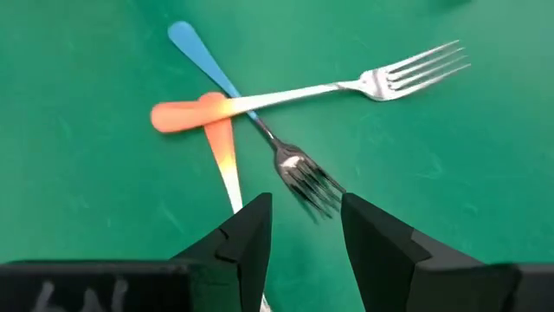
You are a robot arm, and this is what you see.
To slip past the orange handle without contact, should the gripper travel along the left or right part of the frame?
right
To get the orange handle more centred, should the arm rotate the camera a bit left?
yes
